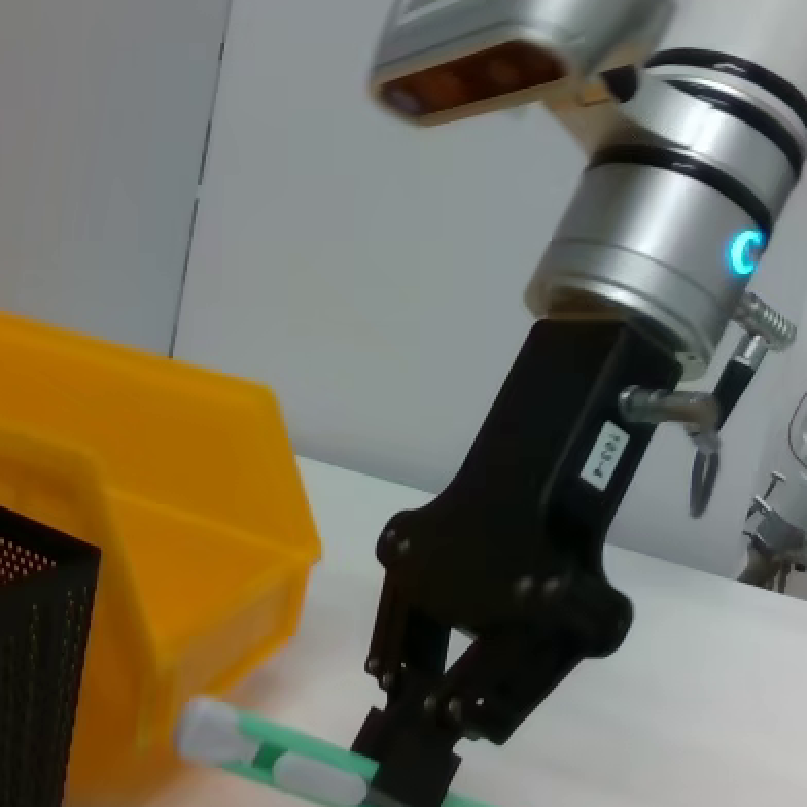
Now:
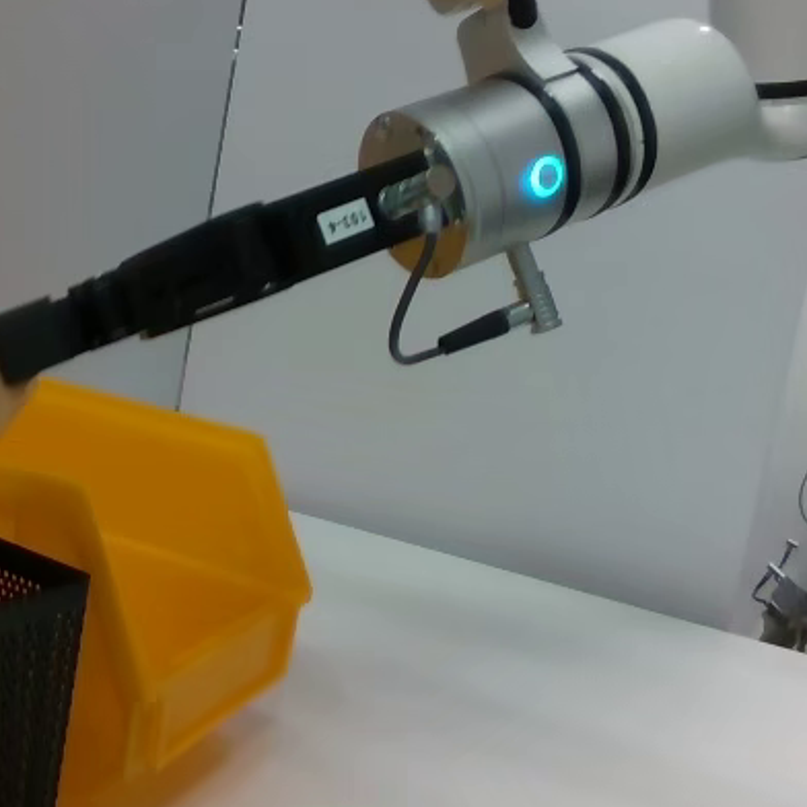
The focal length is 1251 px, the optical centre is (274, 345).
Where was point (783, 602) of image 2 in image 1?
[768, 535]
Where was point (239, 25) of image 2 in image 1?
out of view
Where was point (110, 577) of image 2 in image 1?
[117, 541]
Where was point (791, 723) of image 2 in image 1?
[802, 677]
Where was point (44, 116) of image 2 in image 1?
[36, 43]
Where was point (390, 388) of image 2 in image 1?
[391, 328]
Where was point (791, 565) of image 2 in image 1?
[776, 498]
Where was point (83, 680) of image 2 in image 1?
[90, 651]
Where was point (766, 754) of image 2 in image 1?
[780, 710]
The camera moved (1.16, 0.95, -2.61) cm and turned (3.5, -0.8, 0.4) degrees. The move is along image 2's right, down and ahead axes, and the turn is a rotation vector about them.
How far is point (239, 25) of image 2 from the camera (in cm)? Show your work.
Same point in image 1: out of view, so can't triangulate
Estimated depth: about 90.9 cm
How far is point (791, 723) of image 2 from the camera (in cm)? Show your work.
Same point in image 1: (802, 677)
Lens distortion: small
Without the rotation = (802, 677) rotated by (-3.5, 0.8, -0.4) degrees = (835, 759)
Disparity in x = 835 - 791 = 44 px
Pixels from centre = 835 - 274 = 561 px
Depth = (focal length * move right - pixels from centre * move ahead) / disparity = (1251 * 1.16 - 561 * (-2.61)) / 44 = (1451.16 - (-1464.21)) / 44 = 2915.37 / 44 = 66.3 cm
